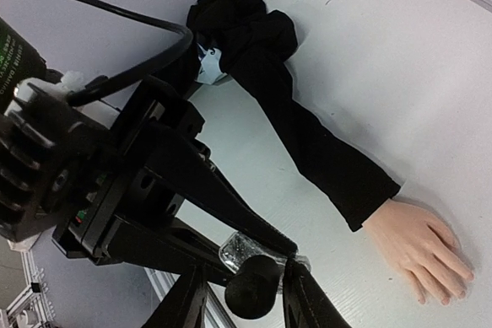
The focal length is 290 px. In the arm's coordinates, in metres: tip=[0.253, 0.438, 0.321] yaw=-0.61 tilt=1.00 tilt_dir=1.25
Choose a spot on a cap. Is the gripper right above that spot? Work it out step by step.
Cap: at (254, 299)
Where the gripper would land: (252, 272)
Gap right in the picture ~ 0.007 m
Gap up in the picture ~ -0.008 m
Picture right, in the arm's axes = (cos(yaw), sin(yaw)) = (cos(-0.61), sin(-0.61)) = (0.820, -0.573)
Picture up, in the arm's axes = (-sin(yaw), cos(yaw)) = (0.573, 0.820)
Move = gap right * picture right + gap up * picture up = 0.007 * (0.820, -0.573) + (-0.008) * (0.573, 0.820) = (0.001, -0.011) m
Target = tip + move = (0.253, 0.438) + (0.001, -0.011) = (0.254, 0.427) m
Distance to move = sqrt(0.001**2 + (-0.011)**2) = 0.011 m
Lined up (within 0.02 m)? 0.011 < 0.02, so yes
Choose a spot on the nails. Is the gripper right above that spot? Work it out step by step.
Nails: at (461, 293)
Where the gripper would land: (252, 272)
Gap right in the picture ~ 0.155 m
Gap up in the picture ~ -0.070 m
Picture right, in the arm's axes = (cos(yaw), sin(yaw)) = (cos(-0.61), sin(-0.61)) = (0.820, -0.573)
Picture up, in the arm's axes = (-sin(yaw), cos(yaw)) = (0.573, 0.820)
Move = gap right * picture right + gap up * picture up = 0.155 * (0.820, -0.573) + (-0.070) * (0.573, 0.820) = (0.087, -0.146) m
Target = tip + move = (0.253, 0.438) + (0.087, -0.146) = (0.340, 0.292) m
Distance to move = sqrt(0.087**2 + (-0.146)**2) = 0.170 m
Lined up (within 0.02 m)? 0.170 >= 0.02, so no
